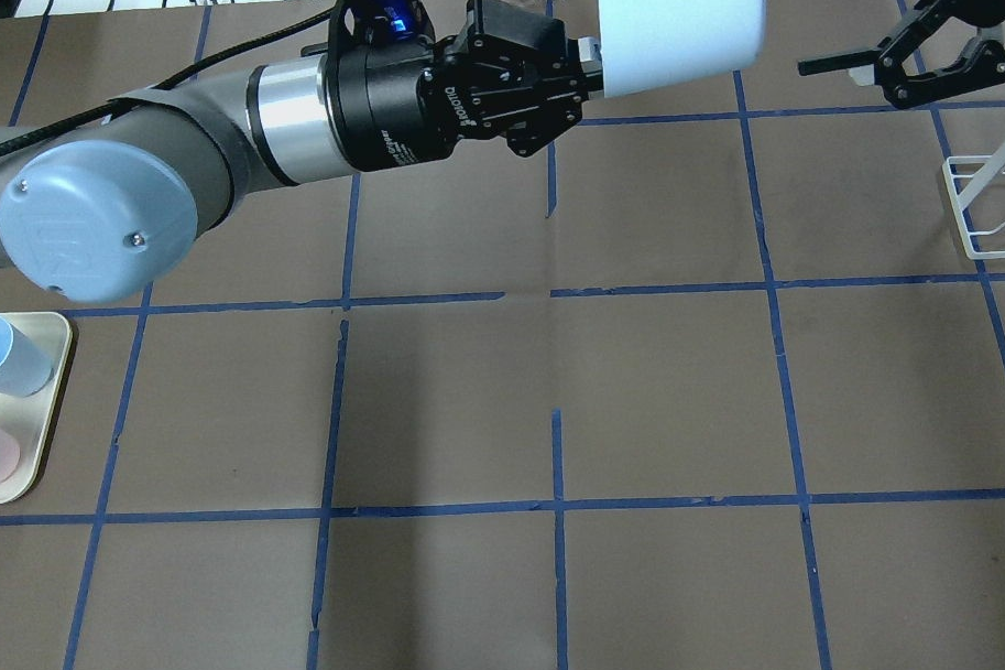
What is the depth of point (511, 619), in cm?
74.2
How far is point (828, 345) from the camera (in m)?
0.840
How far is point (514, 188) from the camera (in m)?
0.947
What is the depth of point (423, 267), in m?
0.905
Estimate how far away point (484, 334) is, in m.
0.866
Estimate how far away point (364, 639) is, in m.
0.743
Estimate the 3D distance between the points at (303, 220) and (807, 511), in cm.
66.2
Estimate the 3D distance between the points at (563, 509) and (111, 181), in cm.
54.7
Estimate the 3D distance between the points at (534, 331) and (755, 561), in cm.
33.0
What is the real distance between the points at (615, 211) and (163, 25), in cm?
70.8
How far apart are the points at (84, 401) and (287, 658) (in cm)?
37.6
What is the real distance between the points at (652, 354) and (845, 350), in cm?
20.8
